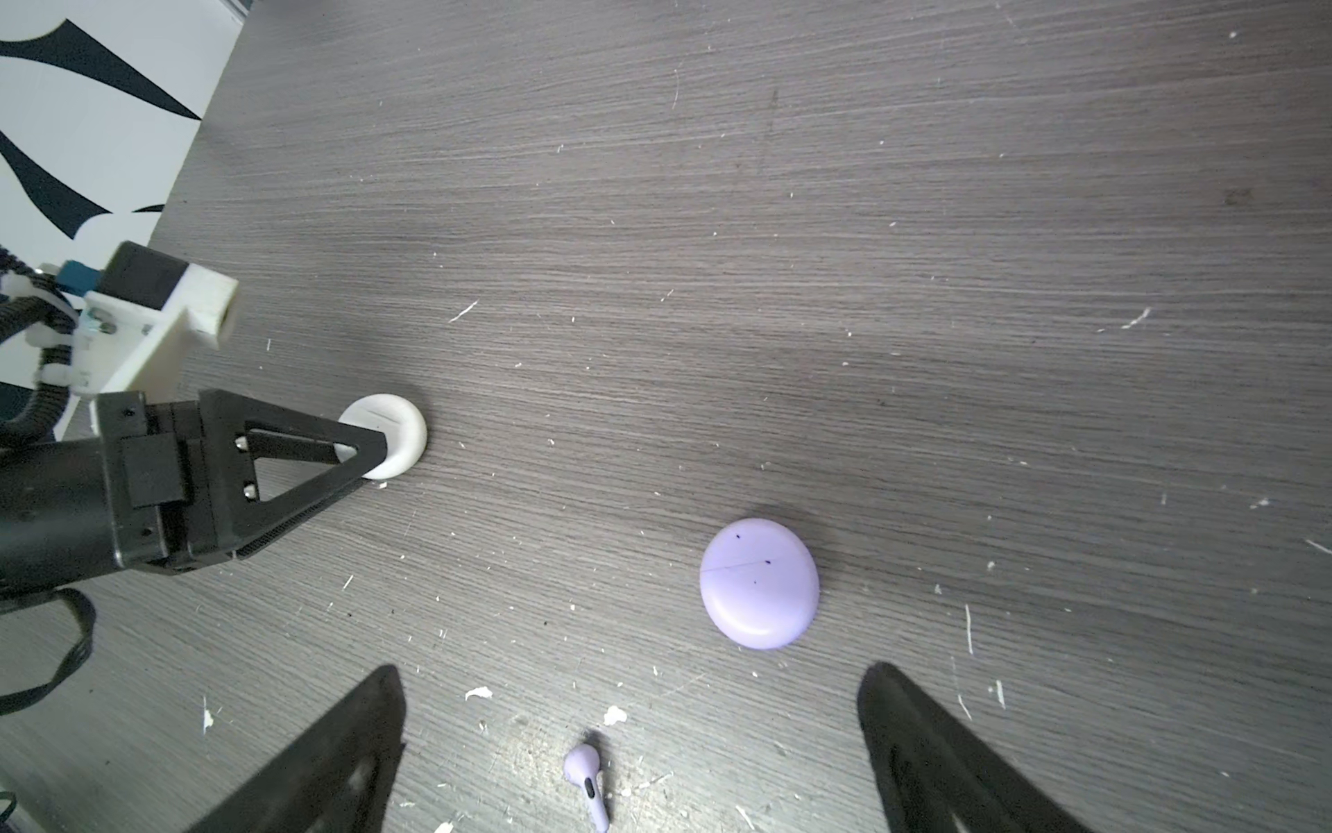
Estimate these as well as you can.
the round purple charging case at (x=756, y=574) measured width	0.048 meters
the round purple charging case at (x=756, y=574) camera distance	0.191 meters
